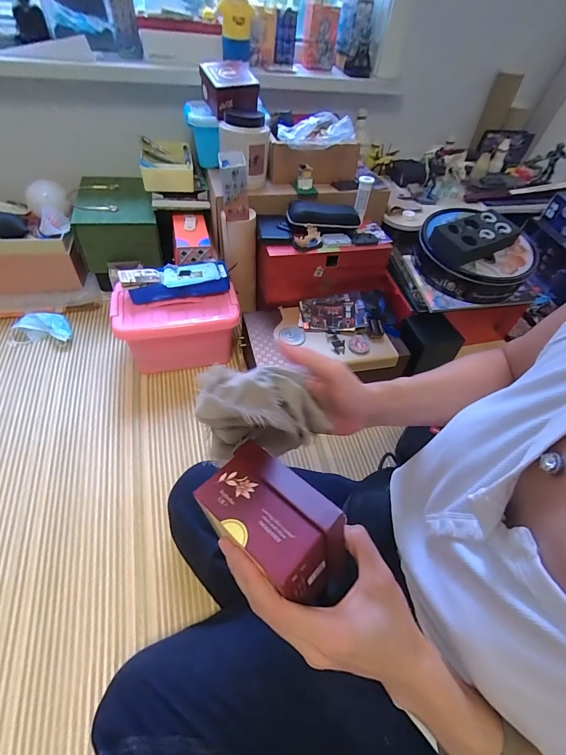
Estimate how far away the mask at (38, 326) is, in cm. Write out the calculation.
Edge pixels: (11, 328), (72, 329)
Actual size ≈ 14.5 cm
Size in pixels = √((72 − 11)² + (329 − 328)²) = 61 px
Focal length ≈ 340 px
Distance from the camera = focal length × actual size ÷ size in pixels = 340 × 14.5 ÷ 61 = 80.8 cm
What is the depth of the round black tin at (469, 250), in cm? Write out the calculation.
Edge pixels: (415, 255), (537, 255)
Actual size ≈ 28.5 cm
Size in pixels = 537 − 415 = 122 px
Distance from the camera = focal length × actual size ÷ size in pixels = 340 × 28.5 ÷ 122 = 79.4 cm
